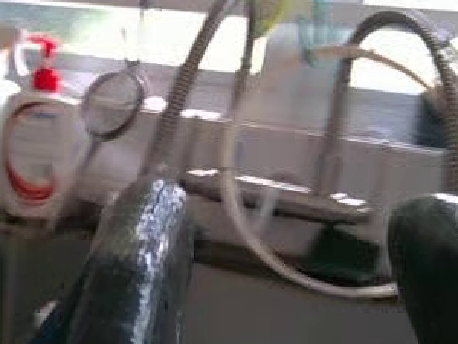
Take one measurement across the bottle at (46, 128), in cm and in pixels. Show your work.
Real size: about 15.7 cm
Edges: (31, 218), (56, 70)
Size in the image = sqrt((56 - 31)^2 + (218 - 70)^2) = 150 px
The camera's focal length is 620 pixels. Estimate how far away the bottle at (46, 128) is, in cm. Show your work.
Distance from the camera = focal length * real size / size in the image = 620 * 15.7 / 150 = 64.9 cm
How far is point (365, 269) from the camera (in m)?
0.56
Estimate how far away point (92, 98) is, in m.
0.66
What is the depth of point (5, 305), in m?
0.66
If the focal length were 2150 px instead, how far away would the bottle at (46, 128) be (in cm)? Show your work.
Distance from the camera = focal length * real size / size in the image = 2150 * 15.7 / 150 = 225.0 cm
